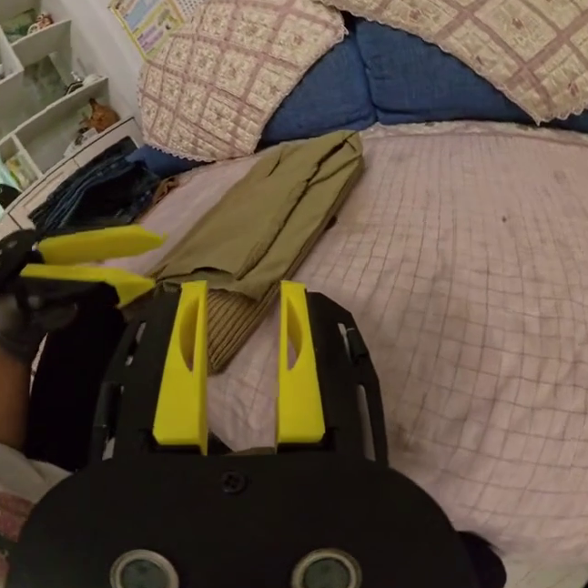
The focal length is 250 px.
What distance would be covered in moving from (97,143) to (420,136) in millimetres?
2167

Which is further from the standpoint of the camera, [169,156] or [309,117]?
[169,156]

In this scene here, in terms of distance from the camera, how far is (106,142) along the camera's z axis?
145.0cm

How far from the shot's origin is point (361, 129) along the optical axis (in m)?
0.755

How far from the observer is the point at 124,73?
130.5cm

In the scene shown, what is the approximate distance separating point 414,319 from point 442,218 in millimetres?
184

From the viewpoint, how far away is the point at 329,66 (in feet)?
2.074

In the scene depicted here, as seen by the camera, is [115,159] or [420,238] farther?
[115,159]

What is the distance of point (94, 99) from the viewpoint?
1.375m

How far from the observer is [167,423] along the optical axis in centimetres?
5.8

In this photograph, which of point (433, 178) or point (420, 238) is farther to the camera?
point (433, 178)

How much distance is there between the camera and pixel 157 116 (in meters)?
1.059

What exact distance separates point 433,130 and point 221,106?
78.8 centimetres

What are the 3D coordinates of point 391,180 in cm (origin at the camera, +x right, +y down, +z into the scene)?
(19.8, -21.7, 46.0)

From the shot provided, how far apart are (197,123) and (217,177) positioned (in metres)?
0.363

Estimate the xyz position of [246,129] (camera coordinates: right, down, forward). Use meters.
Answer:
(-0.165, -0.633, 0.851)

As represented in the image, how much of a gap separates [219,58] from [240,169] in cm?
51.2

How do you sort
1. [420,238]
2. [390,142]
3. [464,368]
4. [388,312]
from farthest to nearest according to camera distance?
[390,142], [420,238], [388,312], [464,368]

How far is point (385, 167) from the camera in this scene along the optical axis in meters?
0.503

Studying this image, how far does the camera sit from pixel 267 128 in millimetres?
832

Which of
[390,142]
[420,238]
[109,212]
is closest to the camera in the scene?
[420,238]

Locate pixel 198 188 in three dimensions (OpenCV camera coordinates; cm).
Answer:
(-35.1, -39.9, 86.8)

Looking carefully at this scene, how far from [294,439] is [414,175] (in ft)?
1.737
